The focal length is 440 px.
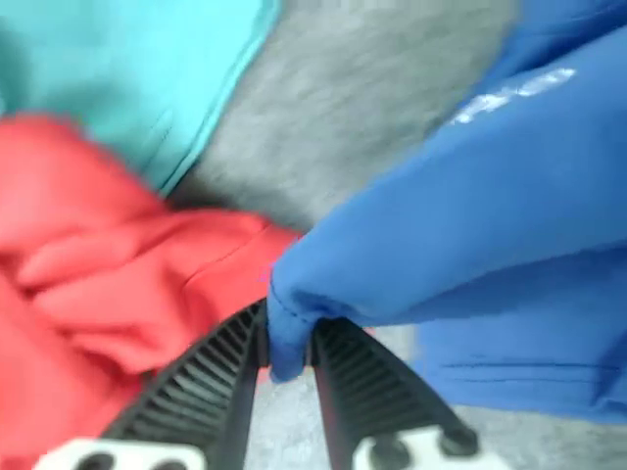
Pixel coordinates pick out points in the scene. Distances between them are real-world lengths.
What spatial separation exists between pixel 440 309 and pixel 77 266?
13.3 cm

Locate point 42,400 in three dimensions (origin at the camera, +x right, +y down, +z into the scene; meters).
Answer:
(-0.096, 0.059, 0.157)

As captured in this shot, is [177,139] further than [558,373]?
Yes

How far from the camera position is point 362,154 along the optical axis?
0.184m

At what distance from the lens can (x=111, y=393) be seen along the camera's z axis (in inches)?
6.61

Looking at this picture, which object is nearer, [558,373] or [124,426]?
[124,426]

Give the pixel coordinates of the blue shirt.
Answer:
(470, 225)

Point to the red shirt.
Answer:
[109,284]

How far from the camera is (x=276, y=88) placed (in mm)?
186

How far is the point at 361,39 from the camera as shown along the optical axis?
178mm

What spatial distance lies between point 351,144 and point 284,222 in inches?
1.74

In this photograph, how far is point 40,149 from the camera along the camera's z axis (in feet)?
0.507

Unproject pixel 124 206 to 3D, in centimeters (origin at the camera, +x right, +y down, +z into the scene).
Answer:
(-6.7, -1.1, 15.8)

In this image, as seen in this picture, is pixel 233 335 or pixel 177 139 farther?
pixel 177 139

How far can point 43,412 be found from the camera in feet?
0.521

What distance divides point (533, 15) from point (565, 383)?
0.450ft

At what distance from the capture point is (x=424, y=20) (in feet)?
0.566

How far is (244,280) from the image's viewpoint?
17.4 centimetres

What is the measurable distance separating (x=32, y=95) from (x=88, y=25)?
0.123 feet
